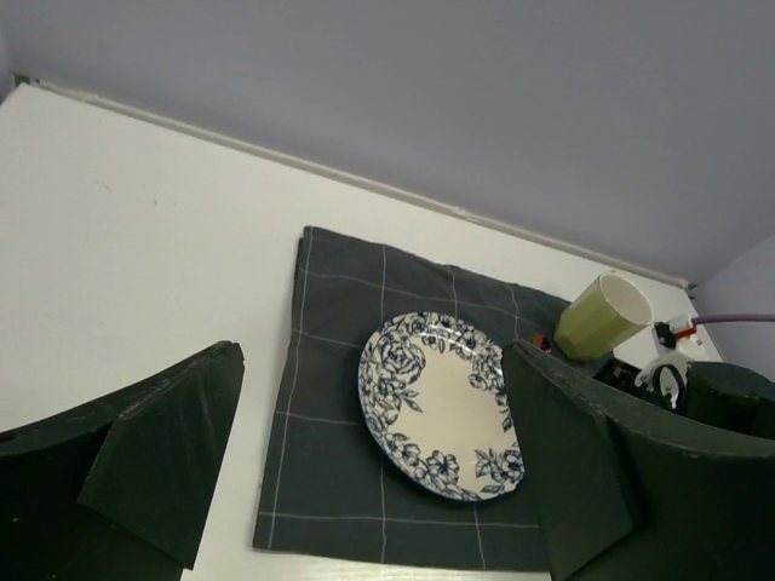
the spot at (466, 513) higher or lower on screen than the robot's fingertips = Lower
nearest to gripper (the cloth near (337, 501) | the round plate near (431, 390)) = The cloth
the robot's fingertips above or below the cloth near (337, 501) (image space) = Above
